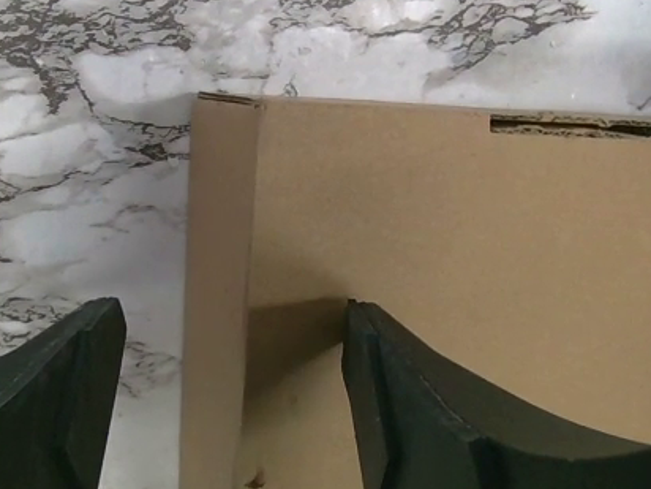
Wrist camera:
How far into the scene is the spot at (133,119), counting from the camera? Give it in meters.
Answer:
Roughly 0.179 meters
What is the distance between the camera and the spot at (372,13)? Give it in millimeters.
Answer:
Roughly 203 millimeters
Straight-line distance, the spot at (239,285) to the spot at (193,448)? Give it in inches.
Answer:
Roughly 2.9 inches
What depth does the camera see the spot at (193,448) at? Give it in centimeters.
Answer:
Roughly 19.3 centimeters
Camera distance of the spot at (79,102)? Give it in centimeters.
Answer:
Roughly 17.2 centimeters
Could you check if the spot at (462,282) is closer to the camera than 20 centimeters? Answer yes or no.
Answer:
Yes
